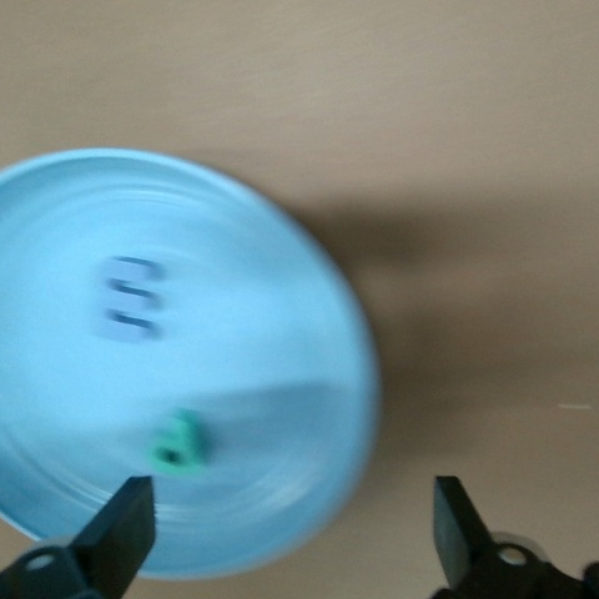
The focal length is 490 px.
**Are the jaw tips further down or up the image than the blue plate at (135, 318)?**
down

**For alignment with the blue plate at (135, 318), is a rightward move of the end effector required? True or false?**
false

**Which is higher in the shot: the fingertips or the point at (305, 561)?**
the fingertips

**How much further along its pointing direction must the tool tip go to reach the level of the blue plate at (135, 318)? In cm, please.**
5.3 cm

